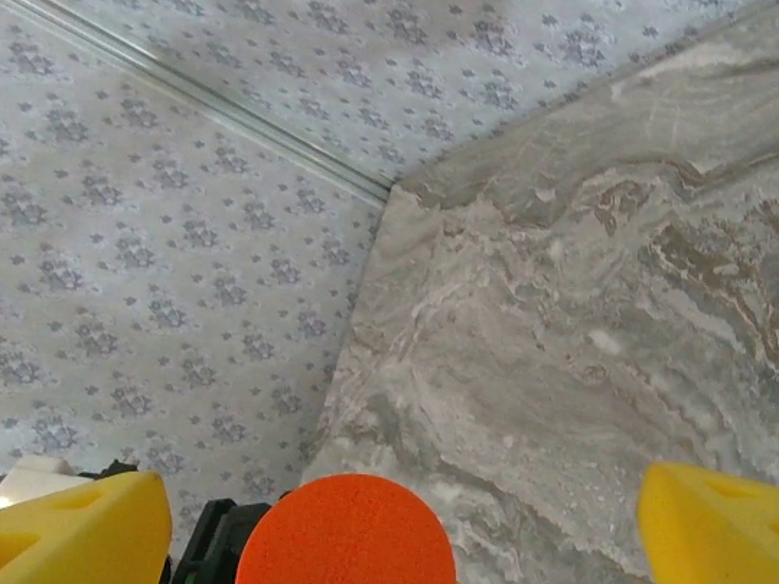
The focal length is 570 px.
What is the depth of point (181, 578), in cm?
20.4
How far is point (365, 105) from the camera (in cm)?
72.2
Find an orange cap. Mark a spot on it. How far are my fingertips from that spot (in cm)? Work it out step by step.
Where the fingertips would meet: at (403, 495), depth ≈ 9.3 cm
Orange cap: at (352, 551), depth ≈ 12.6 cm
Ahead = object depth − fingertip depth = 12.6 − 9.3 = 3.3 cm
Right of the fingertips ≈ -1.1 cm
Down from the fingertips ≈ 2.5 cm
Straight-line distance = √(ahead² + right² + down²) = √(3.3² + (-1.1)² + 2.5²) = 4.3 cm
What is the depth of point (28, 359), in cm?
64.6
